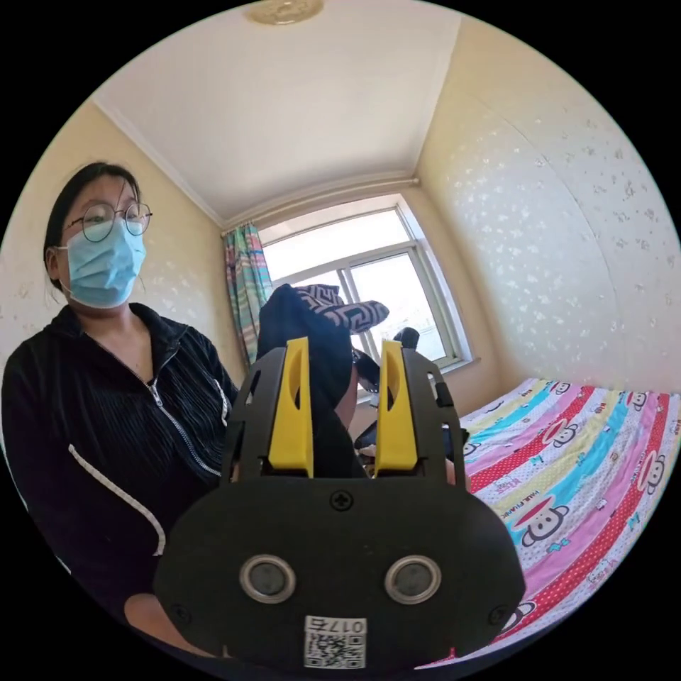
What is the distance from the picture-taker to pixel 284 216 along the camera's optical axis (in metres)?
1.755

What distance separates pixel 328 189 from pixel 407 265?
1192 mm

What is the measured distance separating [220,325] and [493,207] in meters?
2.433

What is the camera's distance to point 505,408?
1025mm

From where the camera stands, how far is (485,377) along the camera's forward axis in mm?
1584

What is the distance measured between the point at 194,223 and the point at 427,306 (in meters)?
2.388

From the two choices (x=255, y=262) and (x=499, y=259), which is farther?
(x=255, y=262)

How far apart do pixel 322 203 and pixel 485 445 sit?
7.964ft

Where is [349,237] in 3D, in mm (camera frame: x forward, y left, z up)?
(1991, -92, 1200)

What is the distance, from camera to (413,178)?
1.706 m

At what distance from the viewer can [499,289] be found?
1.322 m

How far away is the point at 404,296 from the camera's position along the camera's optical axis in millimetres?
1925

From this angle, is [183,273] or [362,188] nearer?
[183,273]

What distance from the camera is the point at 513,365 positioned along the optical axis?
1.345 m

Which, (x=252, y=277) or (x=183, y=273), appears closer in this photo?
(x=183, y=273)

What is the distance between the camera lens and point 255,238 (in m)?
1.691

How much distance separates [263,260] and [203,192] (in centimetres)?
96.6

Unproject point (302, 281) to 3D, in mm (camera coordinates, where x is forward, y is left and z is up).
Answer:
(1929, 392, 670)

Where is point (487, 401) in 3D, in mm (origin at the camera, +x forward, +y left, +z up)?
(1575, -1428, -531)

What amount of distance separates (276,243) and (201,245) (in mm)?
861

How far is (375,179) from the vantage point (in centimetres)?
173.4
